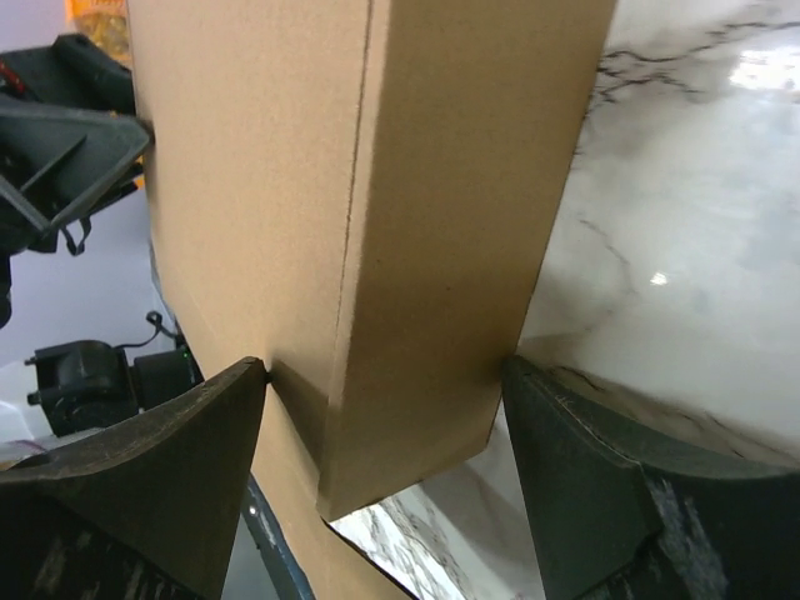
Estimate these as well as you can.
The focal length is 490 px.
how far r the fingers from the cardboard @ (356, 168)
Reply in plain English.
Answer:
That's about 73 millimeters.
